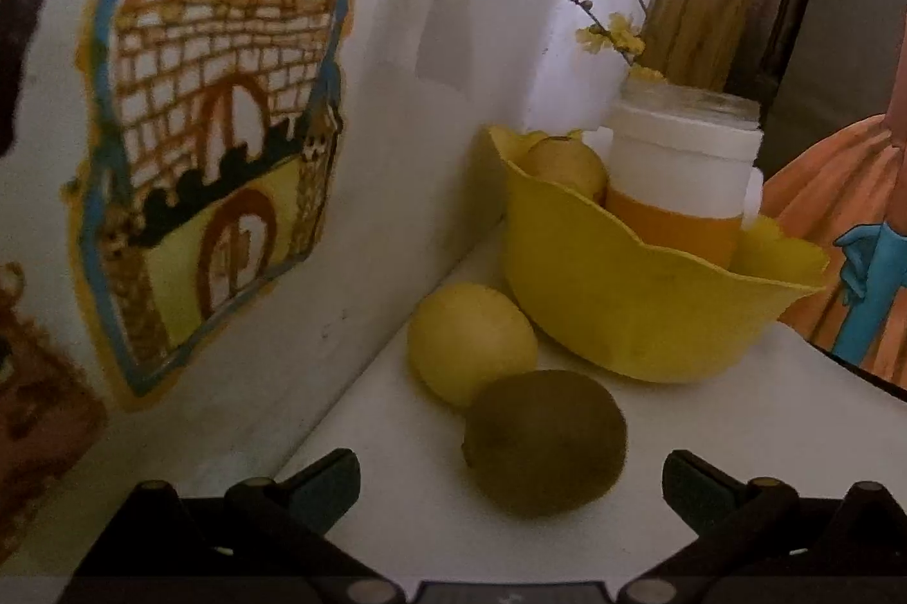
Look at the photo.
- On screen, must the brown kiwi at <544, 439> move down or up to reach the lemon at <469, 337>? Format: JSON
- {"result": "up"}
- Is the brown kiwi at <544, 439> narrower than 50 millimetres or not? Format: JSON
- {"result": false}
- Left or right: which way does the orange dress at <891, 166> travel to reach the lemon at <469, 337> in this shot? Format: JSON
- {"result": "left"}
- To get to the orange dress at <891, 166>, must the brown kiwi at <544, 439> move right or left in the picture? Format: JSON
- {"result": "right"}
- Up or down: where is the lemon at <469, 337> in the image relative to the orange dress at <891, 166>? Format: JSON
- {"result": "down"}
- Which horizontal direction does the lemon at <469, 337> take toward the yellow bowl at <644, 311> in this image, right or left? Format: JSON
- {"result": "right"}
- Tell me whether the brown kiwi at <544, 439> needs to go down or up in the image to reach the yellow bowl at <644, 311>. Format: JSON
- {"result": "up"}
